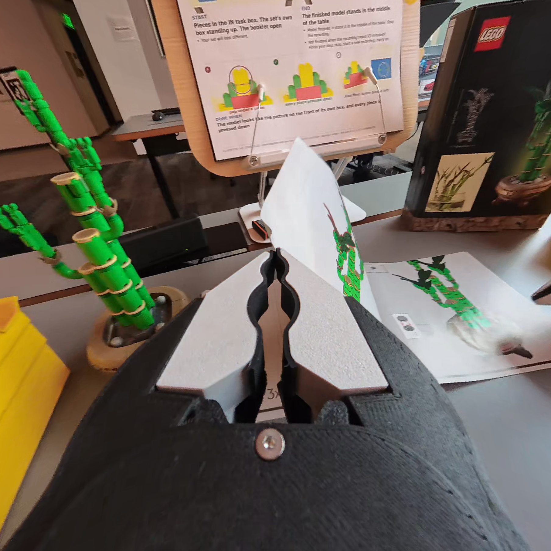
Q1. Depth reading at the clipboard stand at [298, 67]? (in cm) Answer in JSON.
A1. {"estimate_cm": 31.5}

Q2. How far away from the viewer does point [78, 93] sit? (in cm) Answer in JSON.
A2. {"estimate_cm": 441.3}

Q3. Does the camera see point [382, 192] at a greater distance than the yellow bin at [14, 360]? Answer in JSON.
A3. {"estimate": true}

Q4. Measure how much further back the black set box at [490, 114] is relative to the half-built green bamboo model at [112, 275]. (in cm) Answer in JSON.
A4. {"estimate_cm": 10.8}

Q5. Give me the depth of the instruction booklet at [433, 322]. (in cm) Answer in JSON.
A5. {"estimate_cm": 27.0}

Q6. Quick one: point [241, 201] or point [547, 359], which is farther out from the camera? Answer in JSON.
A6. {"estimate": "point [241, 201]"}

Q7. What's the z-distance of the grey table at [506, 439] from the camera? (in cm) Answer in JSON.
A7. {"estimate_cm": 18.6}

Q8. Please estimate how far the half-built green bamboo model at [112, 275] lies from the grey table at [506, 439]. (in cm) Answer in JSON.
A8. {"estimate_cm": 32.8}

